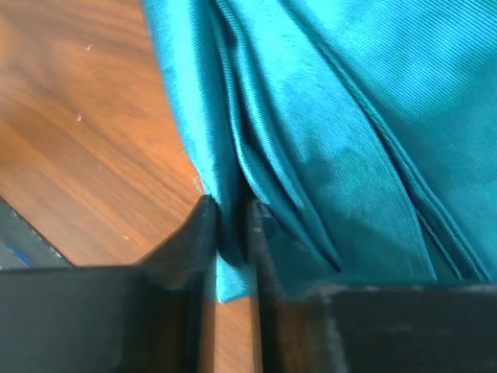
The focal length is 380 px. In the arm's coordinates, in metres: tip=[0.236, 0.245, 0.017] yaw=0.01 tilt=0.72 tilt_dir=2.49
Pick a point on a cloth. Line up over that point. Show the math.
Cloth: pixel (348, 63)
Going straight down, the gripper lands at: (247, 193)
Gap right in the picture ≈ 0.037 m
Gap up in the picture ≈ 0.059 m
Picture right, in the arm's axes = (cos(yaw), sin(yaw)) = (cos(0.01), sin(0.01)) = (1.000, 0.010)
Picture up, in the arm's axes = (-sin(yaw), cos(yaw)) = (-0.010, 1.000)
Move = gap right × picture right + gap up × picture up = 0.037 × (1.000, 0.010) + 0.059 × (-0.010, 1.000) = (0.036, 0.059) m
Goal = tip + move = (0.236, 0.245) + (0.036, 0.059) = (0.272, 0.304) m
Length of the move = √(0.036² + 0.059²) = 0.069 m
Lined up already (within 0.02 m)? 0.069 ≥ 0.02, so no
